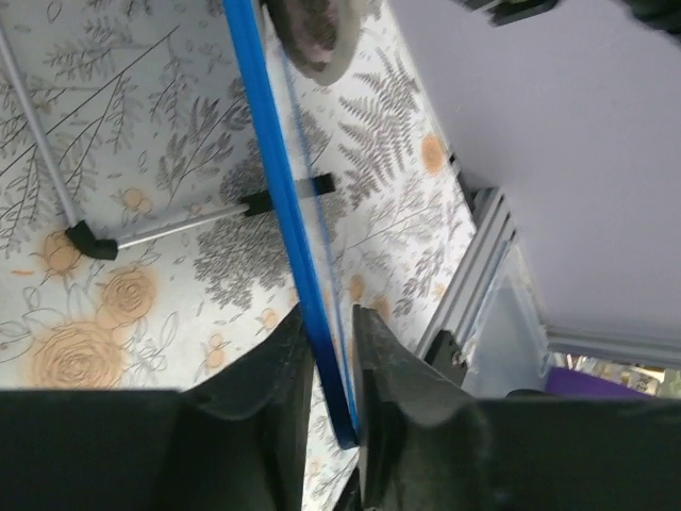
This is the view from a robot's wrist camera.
what depth is the surface at (133,58) at
Give it in cm.
=> Approximately 24.2 centimetres.
Depth reading at the surface at (553,322)? Give it in cm.
=> Approximately 72.3 centimetres.
Work out how far the surface at (605,253) is from the camera's viewpoint. Give it in cm.
=> Approximately 58.4 centimetres.
